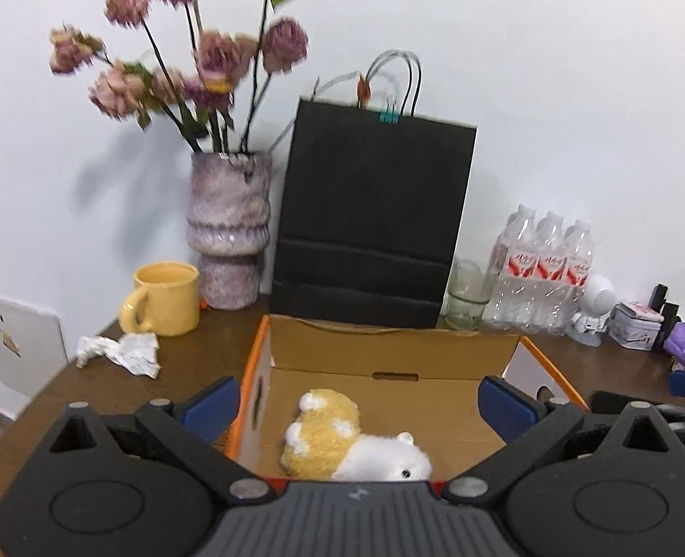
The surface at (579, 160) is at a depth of 56.9 centimetres.
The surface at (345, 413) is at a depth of 30.5 centimetres.
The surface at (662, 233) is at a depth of 60.0 centimetres.
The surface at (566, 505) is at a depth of 4.6 centimetres.
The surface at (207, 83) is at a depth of 36.8 centimetres.
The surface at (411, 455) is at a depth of 27.3 centimetres.
